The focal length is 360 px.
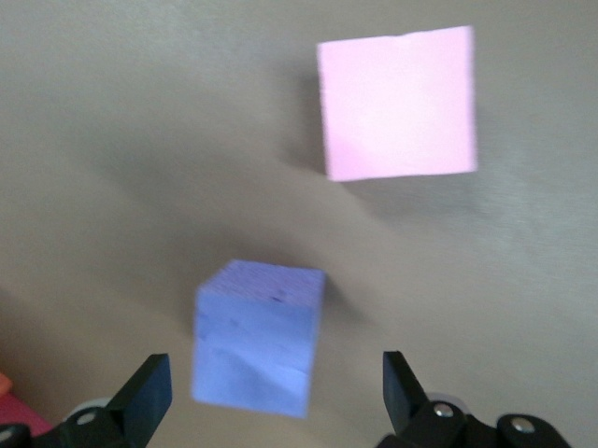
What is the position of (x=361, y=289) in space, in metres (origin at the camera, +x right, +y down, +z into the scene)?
(0.037, 0.040, 0.226)

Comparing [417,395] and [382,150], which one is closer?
[417,395]

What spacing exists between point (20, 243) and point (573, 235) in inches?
14.01

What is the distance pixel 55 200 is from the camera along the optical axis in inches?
9.53

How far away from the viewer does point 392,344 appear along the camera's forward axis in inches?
9.02

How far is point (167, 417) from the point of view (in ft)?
0.846

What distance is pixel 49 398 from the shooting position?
26.7 cm

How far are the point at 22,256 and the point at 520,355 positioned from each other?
337 millimetres

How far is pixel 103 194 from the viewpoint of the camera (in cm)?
23.7

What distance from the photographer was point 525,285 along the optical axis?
0.213m

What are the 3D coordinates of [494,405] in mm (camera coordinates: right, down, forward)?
(123, 114, 227)

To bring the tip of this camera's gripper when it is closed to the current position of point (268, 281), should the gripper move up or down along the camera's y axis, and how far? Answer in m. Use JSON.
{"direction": "up", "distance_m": 0.029}

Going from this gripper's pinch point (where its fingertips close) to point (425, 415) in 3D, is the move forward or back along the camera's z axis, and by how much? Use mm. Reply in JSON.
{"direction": "back", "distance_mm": 62}

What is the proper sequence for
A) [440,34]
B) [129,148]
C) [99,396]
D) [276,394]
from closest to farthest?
[440,34], [276,394], [129,148], [99,396]

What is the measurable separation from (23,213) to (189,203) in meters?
0.121

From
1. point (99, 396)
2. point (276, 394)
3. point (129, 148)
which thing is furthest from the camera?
point (99, 396)

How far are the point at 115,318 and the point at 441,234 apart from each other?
0.735 feet

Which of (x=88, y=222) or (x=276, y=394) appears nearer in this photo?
(x=276, y=394)

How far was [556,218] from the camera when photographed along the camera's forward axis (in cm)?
20.6

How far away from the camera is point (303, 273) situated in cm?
22.1

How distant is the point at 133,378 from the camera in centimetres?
12.5

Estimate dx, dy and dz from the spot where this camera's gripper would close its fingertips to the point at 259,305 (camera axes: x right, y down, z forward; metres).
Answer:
(-0.009, -0.022, 0.009)

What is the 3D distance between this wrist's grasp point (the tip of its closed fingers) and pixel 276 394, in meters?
0.028

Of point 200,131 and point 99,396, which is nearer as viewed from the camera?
point 200,131

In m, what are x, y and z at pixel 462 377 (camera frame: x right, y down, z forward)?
(0.102, 0.096, 0.227)

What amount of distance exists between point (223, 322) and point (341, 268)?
0.083 meters

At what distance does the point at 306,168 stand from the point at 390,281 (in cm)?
8.7
